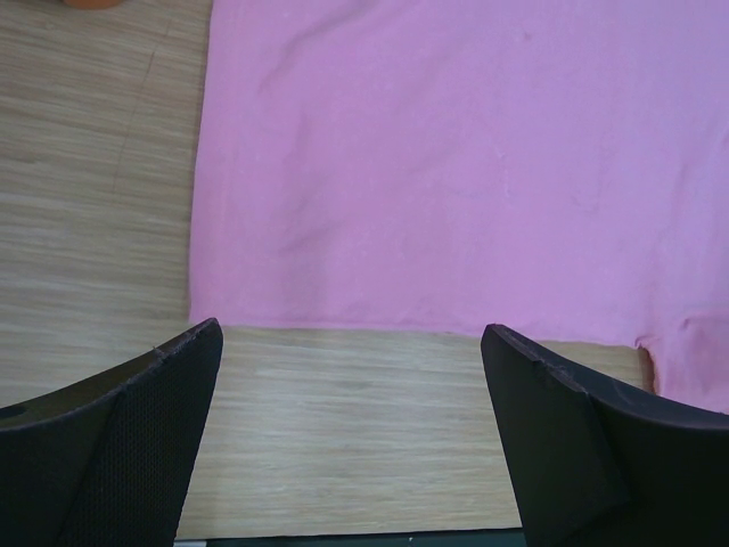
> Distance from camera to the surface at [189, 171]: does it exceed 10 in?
Yes
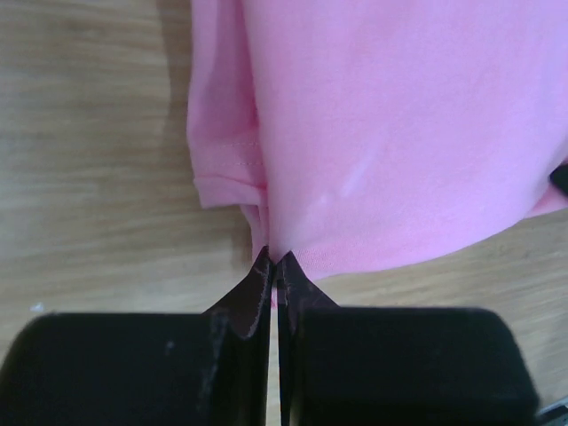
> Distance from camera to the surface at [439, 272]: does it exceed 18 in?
No
